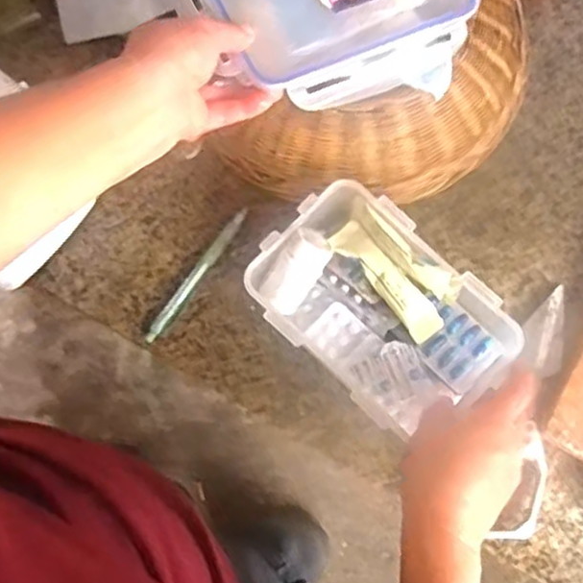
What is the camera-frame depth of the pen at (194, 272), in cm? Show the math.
Edge pixels: (247, 209), (145, 344)
Actual size parallel to the image plane ≈ 13.9 cm
Size in pixels = √((247 − 145)² + (344 − 209)²) = 169 px
Focal length ≈ 690 px
Depth = focal length × actual size / size in pixels = 690 × 13.9 / 169 = 56.8 cm
